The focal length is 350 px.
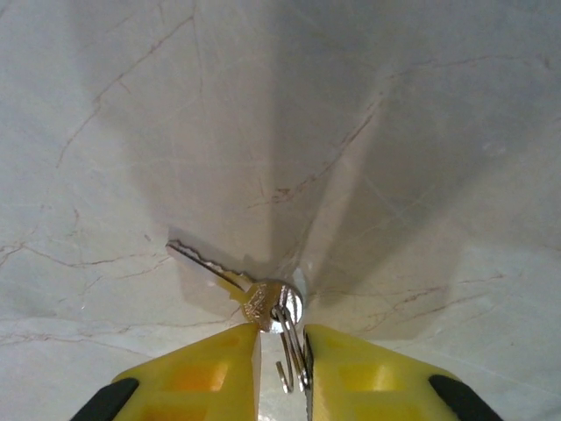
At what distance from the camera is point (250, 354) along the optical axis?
0.07 m

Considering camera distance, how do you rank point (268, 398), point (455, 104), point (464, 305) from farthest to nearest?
point (268, 398) > point (464, 305) > point (455, 104)

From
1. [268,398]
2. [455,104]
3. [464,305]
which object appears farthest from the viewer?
[268,398]

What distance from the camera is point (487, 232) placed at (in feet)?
0.25

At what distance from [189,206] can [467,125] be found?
6.2 cm

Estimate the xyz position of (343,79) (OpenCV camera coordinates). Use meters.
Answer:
(0.013, -0.025, 0.065)

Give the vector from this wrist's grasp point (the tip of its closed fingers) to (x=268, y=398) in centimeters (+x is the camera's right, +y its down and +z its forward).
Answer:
(-0.4, 2.6, 1.9)

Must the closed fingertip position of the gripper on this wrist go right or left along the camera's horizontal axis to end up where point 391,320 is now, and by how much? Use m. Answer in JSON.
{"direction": "right", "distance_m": 0.029}

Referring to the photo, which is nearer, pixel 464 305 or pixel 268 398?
pixel 464 305

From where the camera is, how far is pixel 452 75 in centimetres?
6.2

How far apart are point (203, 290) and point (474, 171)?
72mm

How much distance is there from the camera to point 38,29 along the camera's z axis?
70 millimetres

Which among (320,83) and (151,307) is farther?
(151,307)

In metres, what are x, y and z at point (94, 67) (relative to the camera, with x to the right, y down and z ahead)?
(-0.038, -0.030, 0.071)

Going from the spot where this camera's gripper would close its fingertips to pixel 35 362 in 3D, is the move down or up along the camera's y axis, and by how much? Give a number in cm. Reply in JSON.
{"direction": "down", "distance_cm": 1.9}

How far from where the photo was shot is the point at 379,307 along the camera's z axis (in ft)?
0.29

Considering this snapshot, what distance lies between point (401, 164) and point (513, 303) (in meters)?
0.05

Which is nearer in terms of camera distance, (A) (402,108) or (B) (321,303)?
(A) (402,108)

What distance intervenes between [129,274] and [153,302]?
1.1cm

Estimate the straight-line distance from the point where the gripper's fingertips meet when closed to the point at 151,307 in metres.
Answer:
0.04

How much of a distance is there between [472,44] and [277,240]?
56mm

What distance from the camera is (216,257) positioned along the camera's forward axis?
8.9cm

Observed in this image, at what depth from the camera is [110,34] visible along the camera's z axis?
0.07 metres

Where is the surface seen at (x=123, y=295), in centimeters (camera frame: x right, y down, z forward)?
(-4.5, 2.4, 10.0)

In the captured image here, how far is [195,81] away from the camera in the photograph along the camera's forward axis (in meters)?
0.07

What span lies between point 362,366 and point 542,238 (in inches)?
1.87

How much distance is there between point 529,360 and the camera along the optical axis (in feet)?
0.29
